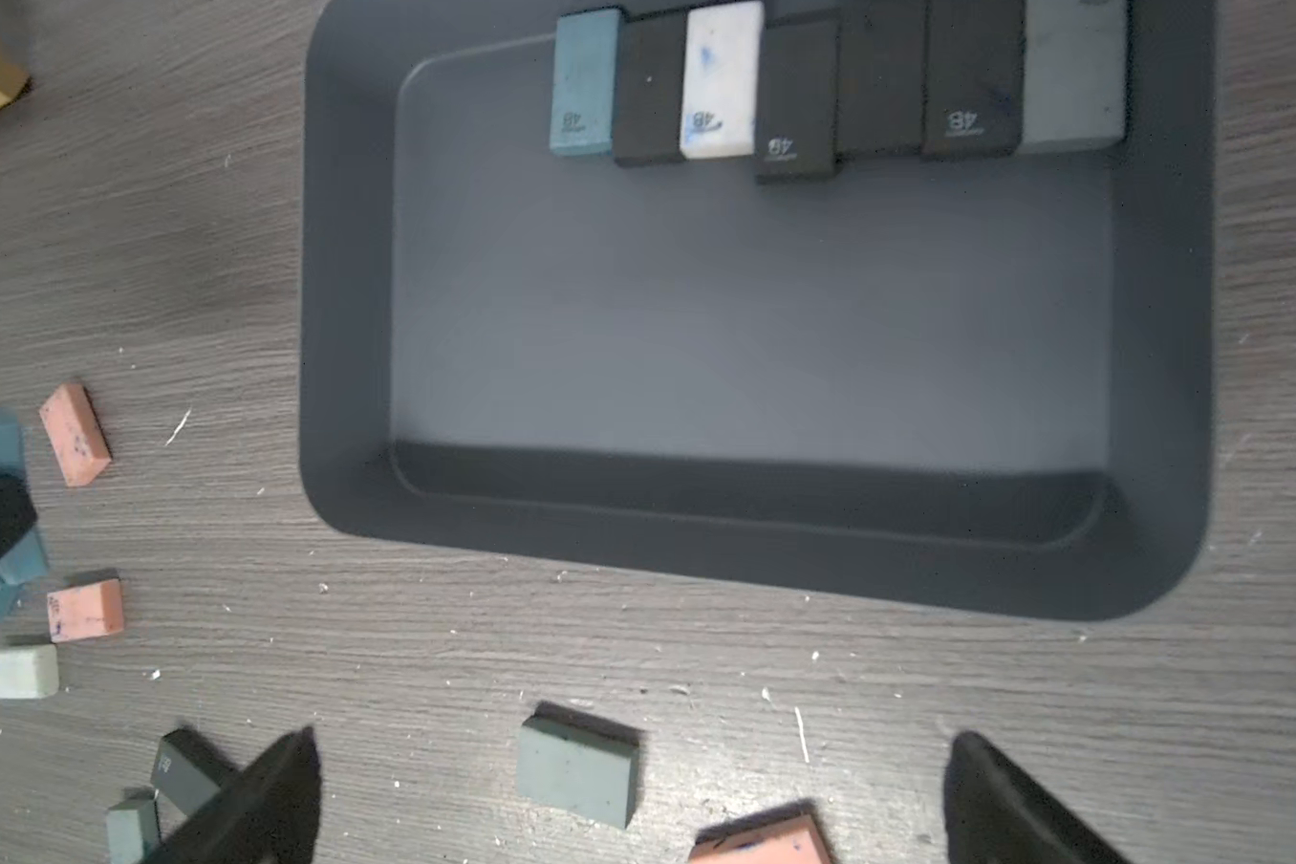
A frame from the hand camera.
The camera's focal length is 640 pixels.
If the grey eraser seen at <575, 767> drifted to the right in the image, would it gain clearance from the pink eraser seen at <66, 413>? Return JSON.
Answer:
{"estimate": "yes"}
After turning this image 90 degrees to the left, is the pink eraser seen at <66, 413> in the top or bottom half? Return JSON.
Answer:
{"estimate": "bottom"}
